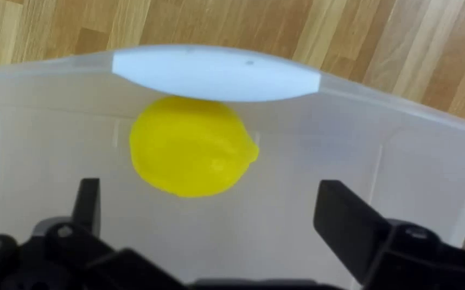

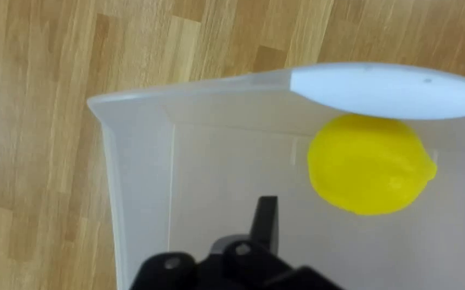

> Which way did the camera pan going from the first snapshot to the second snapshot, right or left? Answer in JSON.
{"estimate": "left"}
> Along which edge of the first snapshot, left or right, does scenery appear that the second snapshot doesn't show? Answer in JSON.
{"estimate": "right"}
